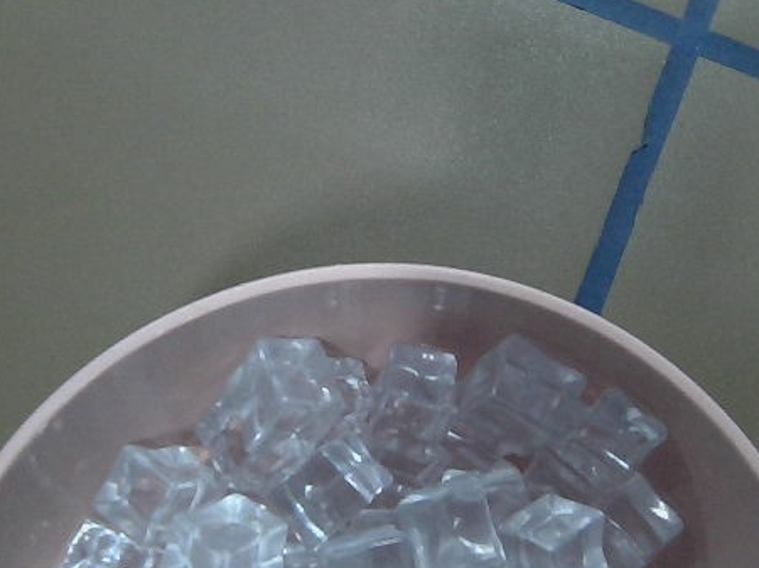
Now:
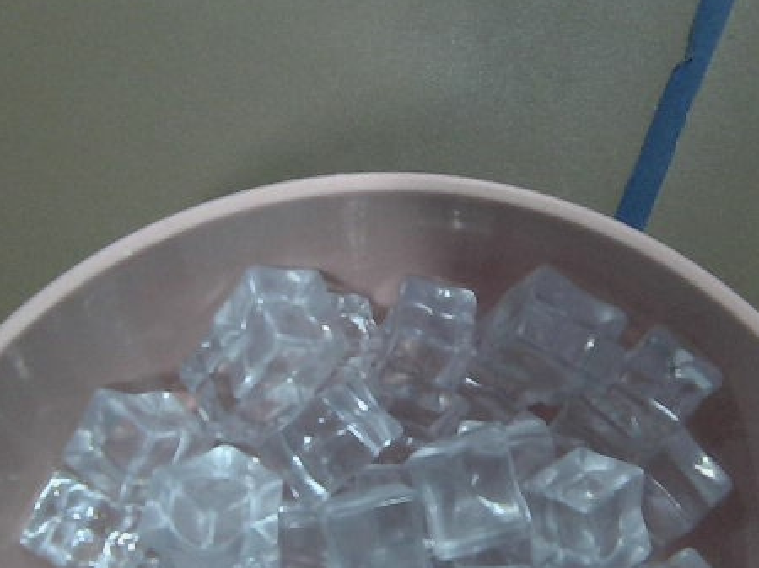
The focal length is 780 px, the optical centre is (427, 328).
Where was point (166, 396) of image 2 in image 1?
[182, 450]
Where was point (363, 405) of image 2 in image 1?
[358, 457]
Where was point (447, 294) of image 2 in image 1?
[431, 358]
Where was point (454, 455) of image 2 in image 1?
[438, 501]
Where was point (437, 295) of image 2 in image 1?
[422, 359]
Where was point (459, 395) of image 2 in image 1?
[443, 447]
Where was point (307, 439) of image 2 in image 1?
[309, 487]
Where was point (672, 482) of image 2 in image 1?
[629, 524]
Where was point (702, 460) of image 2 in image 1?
[657, 504]
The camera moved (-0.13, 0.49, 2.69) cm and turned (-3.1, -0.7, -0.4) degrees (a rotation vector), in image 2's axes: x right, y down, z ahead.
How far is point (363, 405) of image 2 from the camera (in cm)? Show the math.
Match in image 1: (358, 457)
Lens distortion: small
With the camera's turn undone = (358, 457) rotated by (3.1, 0.7, 0.4) degrees = (367, 413)
Shift in y = 413 - 405 = 8 px, too small to triangulate
Estimated depth ≈ 18.6 cm
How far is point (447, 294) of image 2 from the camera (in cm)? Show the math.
Match in image 1: (431, 358)
Lens distortion: small
With the camera's turn undone = (431, 358) rotated by (3.1, 0.7, 0.4) degrees = (440, 316)
Shift in y = 316 - 294 = 22 px
Pixels from centre = 316 - 328 = -12 px
Depth = (focal length · move down - pixels from centre · move ahead) / shift = (780 · 0.49 - (-12) · 2.69) / 22 = (382.2 - (-32.28)) / 22 = 414.48 / 22 = 18.8 cm
